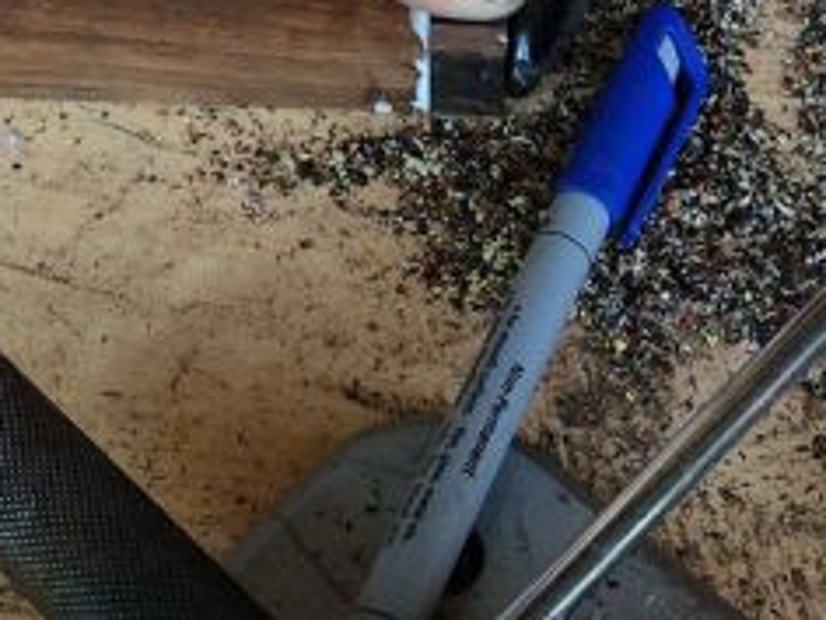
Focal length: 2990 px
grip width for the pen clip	0.005 m
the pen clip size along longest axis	0.045 m
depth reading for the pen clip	0.555 m
